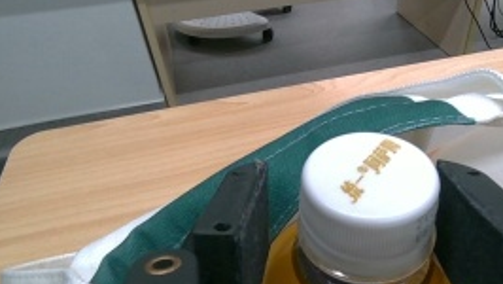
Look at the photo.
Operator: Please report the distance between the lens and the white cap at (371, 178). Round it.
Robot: roughly 7 centimetres
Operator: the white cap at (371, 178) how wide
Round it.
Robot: roughly 2 centimetres
